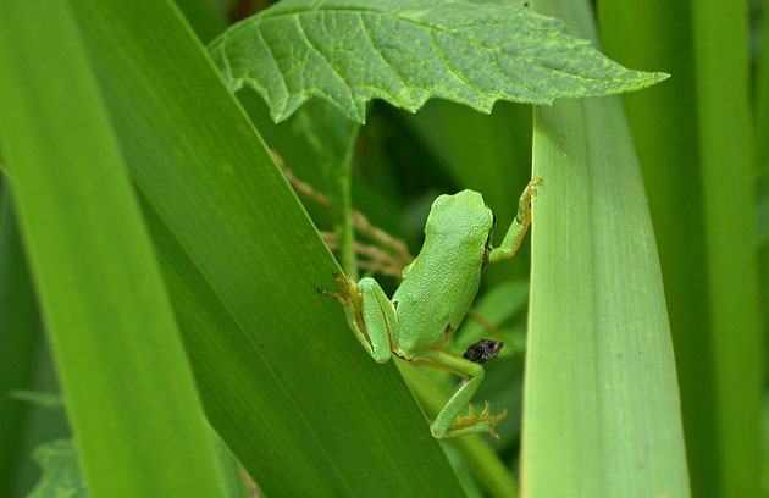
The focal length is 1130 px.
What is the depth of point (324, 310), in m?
0.212
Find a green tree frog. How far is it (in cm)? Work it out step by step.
Position in the image: (438, 303)
Endpoints: (433, 435), (465, 191)
Apparent size = √((465 - 433)² + (435 - 191)²) = 246 px
Real size ≈ 5.6 cm
Depth = focal length × real size / apparent size = 1130 × 5.6 / 246 = 25.7 cm
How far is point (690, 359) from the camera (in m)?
0.266
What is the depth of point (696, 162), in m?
0.258
